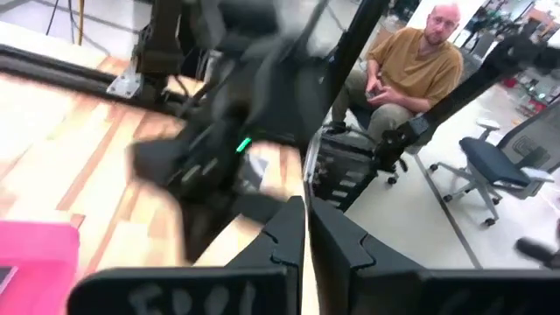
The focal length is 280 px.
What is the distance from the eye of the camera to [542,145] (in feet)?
7.151

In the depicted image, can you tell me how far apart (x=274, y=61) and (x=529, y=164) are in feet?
9.285

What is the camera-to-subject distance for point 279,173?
0.621 metres

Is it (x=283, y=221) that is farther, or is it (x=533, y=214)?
(x=533, y=214)

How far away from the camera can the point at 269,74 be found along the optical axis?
7.72 inches

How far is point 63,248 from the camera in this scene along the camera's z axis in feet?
1.195

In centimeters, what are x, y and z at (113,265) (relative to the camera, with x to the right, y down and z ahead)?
(-22.6, 14.1, 37.5)

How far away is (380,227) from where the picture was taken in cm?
186.7

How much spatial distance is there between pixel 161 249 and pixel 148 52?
356 millimetres

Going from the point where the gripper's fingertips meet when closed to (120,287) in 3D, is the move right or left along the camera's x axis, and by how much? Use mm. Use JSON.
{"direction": "left", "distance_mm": 30}

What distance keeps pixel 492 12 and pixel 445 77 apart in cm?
388.9

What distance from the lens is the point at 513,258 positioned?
2136 mm

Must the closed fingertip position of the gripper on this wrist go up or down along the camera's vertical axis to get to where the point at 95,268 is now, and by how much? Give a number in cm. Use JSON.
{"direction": "down", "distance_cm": 12.2}

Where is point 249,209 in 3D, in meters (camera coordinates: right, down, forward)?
(-0.027, 0.041, 0.236)

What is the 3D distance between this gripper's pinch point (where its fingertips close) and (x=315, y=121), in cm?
12.3

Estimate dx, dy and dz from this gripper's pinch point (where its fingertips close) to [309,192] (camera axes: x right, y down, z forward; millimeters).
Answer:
(48, 52, 504)

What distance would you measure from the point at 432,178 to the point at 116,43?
9.722 feet

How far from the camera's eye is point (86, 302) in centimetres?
3.6

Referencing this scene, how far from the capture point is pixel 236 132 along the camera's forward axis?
0.849 feet

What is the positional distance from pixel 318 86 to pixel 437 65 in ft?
5.749

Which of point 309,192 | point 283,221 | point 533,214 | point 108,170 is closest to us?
point 283,221

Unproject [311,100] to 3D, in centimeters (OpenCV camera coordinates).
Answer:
(2.2, -4.6, 21.7)

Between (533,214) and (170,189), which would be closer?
(170,189)

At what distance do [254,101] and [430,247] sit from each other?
6.803 ft

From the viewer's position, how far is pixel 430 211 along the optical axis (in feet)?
7.186

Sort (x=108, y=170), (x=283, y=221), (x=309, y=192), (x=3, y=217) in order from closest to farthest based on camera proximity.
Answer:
1. (x=283, y=221)
2. (x=3, y=217)
3. (x=108, y=170)
4. (x=309, y=192)

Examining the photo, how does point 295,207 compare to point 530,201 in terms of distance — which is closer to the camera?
point 295,207
